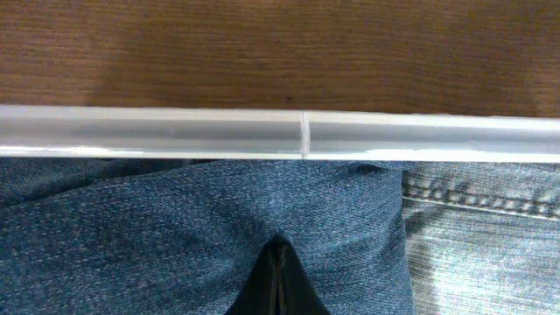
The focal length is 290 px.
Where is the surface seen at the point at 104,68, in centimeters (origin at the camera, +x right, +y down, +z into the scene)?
(-10.7, -5.5, 17.2)

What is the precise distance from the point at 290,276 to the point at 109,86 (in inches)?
6.55

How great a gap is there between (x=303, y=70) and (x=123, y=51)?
10.9cm

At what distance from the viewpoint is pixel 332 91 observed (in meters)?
0.173

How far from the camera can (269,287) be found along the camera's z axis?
6.7 centimetres

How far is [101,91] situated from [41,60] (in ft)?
0.130

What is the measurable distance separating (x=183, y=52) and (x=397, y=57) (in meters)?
0.130

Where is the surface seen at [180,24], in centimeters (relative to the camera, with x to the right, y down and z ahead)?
(-6.0, -8.1, 16.9)

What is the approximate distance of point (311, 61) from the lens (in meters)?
0.173

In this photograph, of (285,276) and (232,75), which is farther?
(232,75)

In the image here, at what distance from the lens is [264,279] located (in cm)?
7.0

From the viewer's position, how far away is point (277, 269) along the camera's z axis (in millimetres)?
75

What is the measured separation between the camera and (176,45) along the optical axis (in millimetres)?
171

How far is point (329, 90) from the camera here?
0.173 meters

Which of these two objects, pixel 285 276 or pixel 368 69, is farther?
pixel 368 69

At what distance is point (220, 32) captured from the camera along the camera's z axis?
0.560 ft
